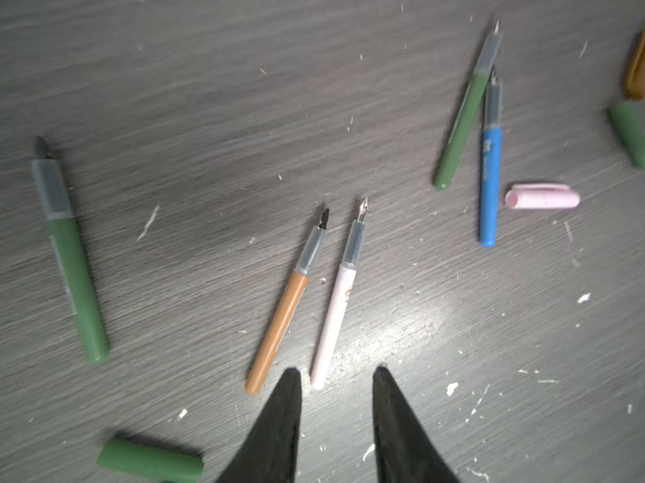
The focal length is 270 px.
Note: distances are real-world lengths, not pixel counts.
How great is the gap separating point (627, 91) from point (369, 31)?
0.726ft

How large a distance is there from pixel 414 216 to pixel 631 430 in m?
0.286

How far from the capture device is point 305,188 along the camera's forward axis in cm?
18.0

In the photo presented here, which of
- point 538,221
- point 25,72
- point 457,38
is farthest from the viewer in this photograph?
point 538,221

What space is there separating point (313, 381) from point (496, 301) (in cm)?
15.1

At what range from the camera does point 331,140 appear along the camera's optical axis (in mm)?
180

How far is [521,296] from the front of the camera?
0.697ft

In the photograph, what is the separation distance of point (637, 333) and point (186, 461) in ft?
1.234

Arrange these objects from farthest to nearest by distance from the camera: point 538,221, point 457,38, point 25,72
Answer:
1. point 538,221
2. point 457,38
3. point 25,72

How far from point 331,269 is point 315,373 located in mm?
67

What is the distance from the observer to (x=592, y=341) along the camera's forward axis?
0.746ft

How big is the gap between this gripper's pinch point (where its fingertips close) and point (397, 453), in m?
0.037

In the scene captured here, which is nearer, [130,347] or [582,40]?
[130,347]

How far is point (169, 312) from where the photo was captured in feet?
0.569

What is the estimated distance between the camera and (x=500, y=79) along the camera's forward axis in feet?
0.639

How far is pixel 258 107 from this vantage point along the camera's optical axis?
0.171 meters

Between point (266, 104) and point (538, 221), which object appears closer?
point (266, 104)

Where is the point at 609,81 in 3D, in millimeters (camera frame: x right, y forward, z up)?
(236, 209, 123)

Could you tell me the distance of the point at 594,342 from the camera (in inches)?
8.96

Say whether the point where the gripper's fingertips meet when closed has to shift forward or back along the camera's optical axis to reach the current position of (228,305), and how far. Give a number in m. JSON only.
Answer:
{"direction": "forward", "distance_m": 0.082}

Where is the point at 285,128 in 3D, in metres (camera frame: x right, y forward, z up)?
(-0.024, 0.175, 0.069)

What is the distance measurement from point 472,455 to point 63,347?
296mm

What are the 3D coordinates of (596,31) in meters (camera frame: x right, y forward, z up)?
(0.221, 0.203, 0.159)

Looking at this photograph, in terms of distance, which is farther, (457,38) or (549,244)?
(549,244)

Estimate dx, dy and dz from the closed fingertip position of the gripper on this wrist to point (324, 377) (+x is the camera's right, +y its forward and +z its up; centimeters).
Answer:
(-0.2, 9.1, -4.0)

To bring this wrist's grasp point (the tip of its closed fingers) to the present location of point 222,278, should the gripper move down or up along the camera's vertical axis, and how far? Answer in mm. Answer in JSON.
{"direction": "up", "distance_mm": 25}

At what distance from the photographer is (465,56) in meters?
0.189
